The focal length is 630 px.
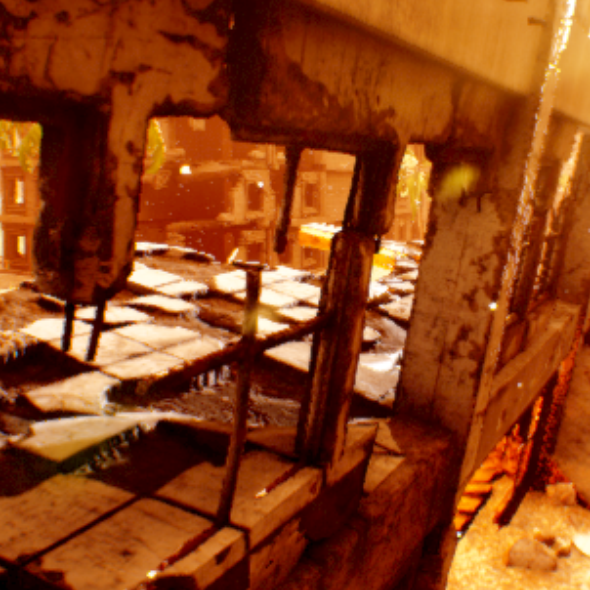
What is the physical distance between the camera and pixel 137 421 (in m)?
3.57

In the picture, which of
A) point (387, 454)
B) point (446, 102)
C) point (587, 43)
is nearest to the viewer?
point (446, 102)

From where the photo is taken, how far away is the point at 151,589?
7.36 feet

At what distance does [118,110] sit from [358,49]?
107 cm

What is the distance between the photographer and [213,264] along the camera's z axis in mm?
8139

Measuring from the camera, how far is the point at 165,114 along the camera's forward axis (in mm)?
1589

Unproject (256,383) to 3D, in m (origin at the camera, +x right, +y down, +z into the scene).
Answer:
(-0.26, 0.66, 4.95)

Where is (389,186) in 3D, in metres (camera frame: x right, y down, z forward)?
(0.43, -0.49, 2.70)

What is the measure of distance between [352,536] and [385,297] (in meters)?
1.19

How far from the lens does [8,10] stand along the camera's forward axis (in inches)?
47.7

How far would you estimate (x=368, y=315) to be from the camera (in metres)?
6.95

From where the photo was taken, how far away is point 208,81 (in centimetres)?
165

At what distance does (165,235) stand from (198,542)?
32694 mm

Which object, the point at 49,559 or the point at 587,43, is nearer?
the point at 49,559

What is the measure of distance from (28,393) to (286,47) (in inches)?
126

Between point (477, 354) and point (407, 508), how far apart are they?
1.11m

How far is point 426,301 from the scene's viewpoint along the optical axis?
14.3 feet

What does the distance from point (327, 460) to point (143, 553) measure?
0.92 meters

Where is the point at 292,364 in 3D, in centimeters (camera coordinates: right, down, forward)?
(1, 53, 516)

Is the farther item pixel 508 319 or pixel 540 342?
pixel 540 342

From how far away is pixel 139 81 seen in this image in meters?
1.48

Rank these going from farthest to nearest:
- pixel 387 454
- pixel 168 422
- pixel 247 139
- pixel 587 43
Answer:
pixel 587 43 > pixel 387 454 > pixel 168 422 > pixel 247 139

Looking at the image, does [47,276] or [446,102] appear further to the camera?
[446,102]
